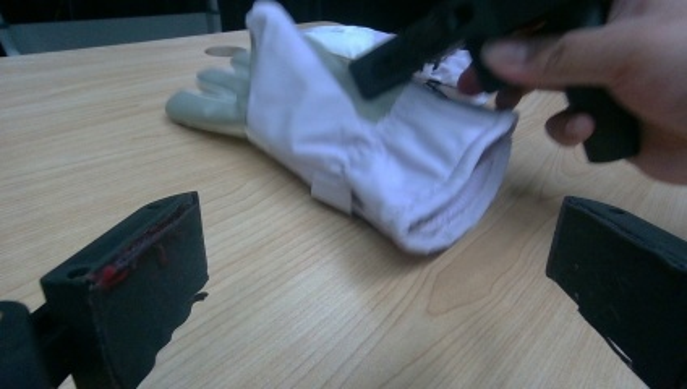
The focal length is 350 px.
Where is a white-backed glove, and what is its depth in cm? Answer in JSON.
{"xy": [399, 156], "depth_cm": 18.4}
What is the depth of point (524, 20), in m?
0.153
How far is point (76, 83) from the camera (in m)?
0.321
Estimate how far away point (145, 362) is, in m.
0.064
